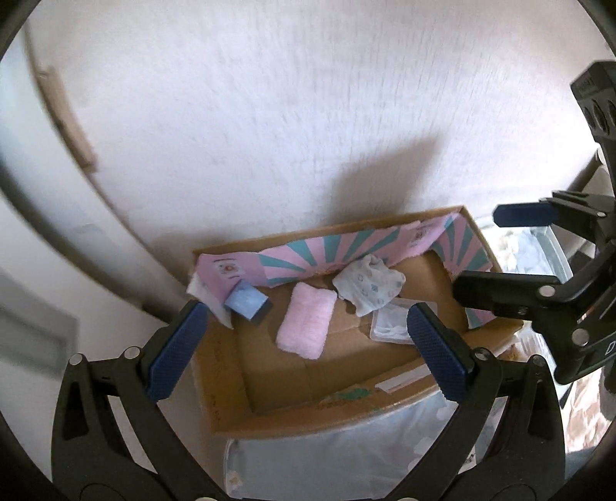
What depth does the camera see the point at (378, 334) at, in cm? 26.5 cm.
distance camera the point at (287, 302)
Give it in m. 0.292 m.
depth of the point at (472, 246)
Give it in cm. 26.1 cm.
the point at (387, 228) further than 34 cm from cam No.
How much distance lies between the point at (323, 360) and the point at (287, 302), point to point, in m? 0.085 m.
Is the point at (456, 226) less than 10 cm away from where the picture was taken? No.
